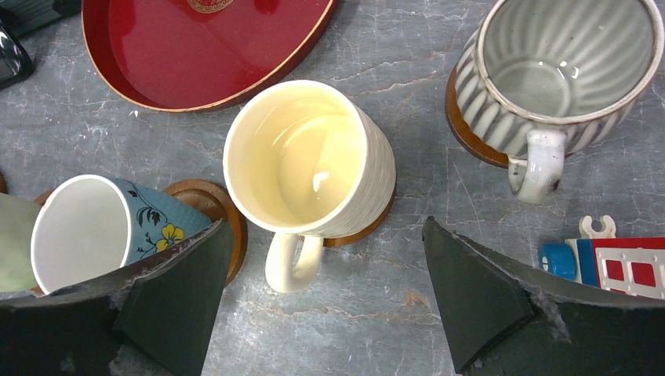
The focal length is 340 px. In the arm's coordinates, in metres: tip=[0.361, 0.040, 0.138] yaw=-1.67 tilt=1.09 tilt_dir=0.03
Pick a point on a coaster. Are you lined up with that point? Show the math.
Coaster: pixel (490, 160)
Where the gripper would land if lowered straight down: (369, 238)
Error right in the image ~ 0.092 m
Error up in the image ~ 0.054 m
Image right, in the arm's axes = (cos(yaw), sin(yaw)) = (cos(-1.67), sin(-1.67)) = (-0.099, -0.995)
Image up, in the arm's axes = (-sin(yaw), cos(yaw)) = (0.995, -0.099)
Move = error right * image right + error up * image up = 0.092 * (-0.099, -0.995) + 0.054 * (0.995, -0.099) = (0.045, -0.097) m
Goal = tip + move = (0.361, 0.040) + (0.045, -0.097) = (0.406, -0.057) m
Length of the move = sqrt(0.045**2 + (-0.097)**2) = 0.107 m
Lined up (within 0.02 m)? 0.107 >= 0.02, so no
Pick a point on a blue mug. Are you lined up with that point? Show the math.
Blue mug: pixel (111, 221)
Where the gripper would land if lowered straight down: (369, 238)
Error right in the image ~ -0.184 m
Error up in the image ~ 0.012 m
Image right, in the arm's axes = (cos(yaw), sin(yaw)) = (cos(-1.67), sin(-1.67)) = (-0.099, -0.995)
Image up, in the arm's axes = (-sin(yaw), cos(yaw)) = (0.995, -0.099)
Move = error right * image right + error up * image up = -0.184 * (-0.099, -0.995) + 0.012 * (0.995, -0.099) = (0.030, 0.182) m
Goal = tip + move = (0.361, 0.040) + (0.030, 0.182) = (0.391, 0.222) m
Length of the move = sqrt(0.030**2 + 0.182**2) = 0.184 m
Lined up (within 0.02 m)? 0.184 >= 0.02, so no
